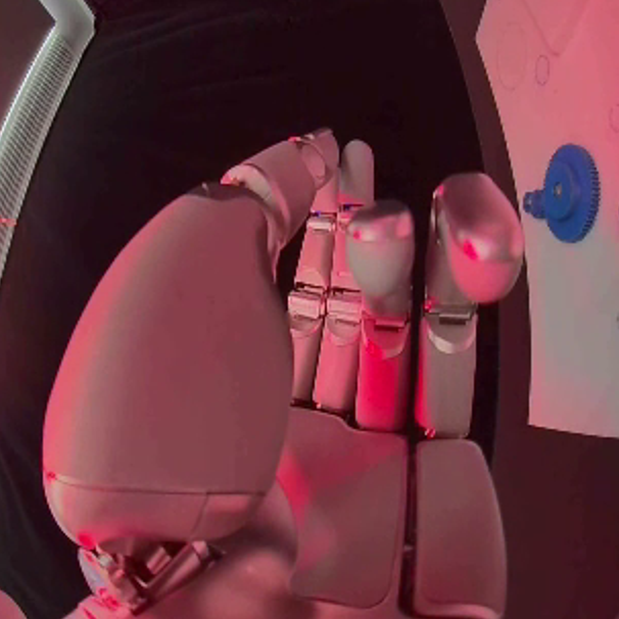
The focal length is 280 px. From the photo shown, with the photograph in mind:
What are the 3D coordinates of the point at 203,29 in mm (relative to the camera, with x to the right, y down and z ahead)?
(-410, -913, 827)

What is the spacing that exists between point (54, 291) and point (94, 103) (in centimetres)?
75.5

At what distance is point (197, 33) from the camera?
82.9 cm

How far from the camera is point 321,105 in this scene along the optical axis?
70.9cm

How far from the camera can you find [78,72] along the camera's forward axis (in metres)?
0.958

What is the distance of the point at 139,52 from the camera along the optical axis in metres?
0.878

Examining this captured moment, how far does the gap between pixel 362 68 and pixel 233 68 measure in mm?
444

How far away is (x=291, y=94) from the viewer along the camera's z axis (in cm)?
72.8

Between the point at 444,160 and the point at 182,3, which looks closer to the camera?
the point at 444,160

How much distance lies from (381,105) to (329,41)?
275 mm

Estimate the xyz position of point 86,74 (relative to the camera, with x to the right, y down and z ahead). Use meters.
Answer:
(-1.197, -0.993, 0.938)

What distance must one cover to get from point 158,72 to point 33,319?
1001 millimetres

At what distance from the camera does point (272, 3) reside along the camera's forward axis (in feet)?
2.587

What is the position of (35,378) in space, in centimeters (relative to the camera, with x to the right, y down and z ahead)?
(-104.3, 28.6, 74.3)

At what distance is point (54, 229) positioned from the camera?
81.4 cm

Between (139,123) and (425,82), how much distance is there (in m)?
1.015

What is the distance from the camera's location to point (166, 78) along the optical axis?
82.1 cm

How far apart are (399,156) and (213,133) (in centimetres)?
55.9

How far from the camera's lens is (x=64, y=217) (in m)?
0.812
